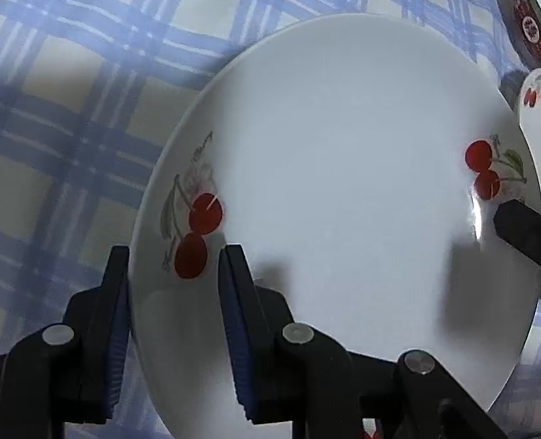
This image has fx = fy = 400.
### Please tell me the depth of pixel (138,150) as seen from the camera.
0.158 m

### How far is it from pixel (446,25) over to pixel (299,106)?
0.184 m

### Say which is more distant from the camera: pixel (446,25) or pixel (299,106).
pixel (446,25)

